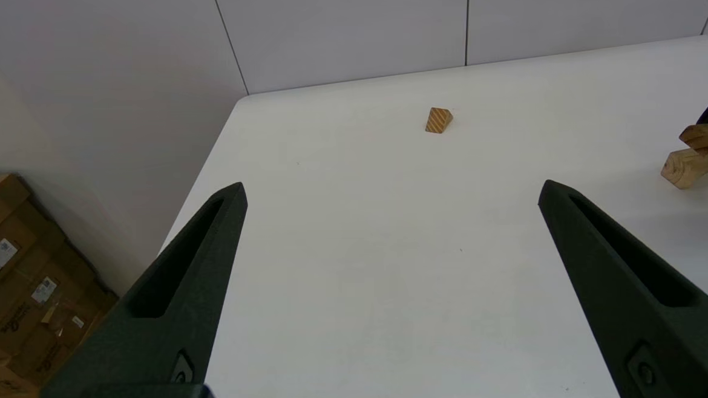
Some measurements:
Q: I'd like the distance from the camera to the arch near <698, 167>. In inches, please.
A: Estimated at 14.5 inches.
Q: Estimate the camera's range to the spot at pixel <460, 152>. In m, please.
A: 0.496 meters.
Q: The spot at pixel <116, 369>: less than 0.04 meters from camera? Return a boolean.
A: False
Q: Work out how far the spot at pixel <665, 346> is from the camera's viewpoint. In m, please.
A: Roughly 0.067 meters.
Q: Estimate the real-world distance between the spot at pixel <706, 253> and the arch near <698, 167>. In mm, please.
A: Roughly 94 millimeters.
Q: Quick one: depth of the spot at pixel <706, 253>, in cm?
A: It's roughly 32.5 centimeters from the lens.
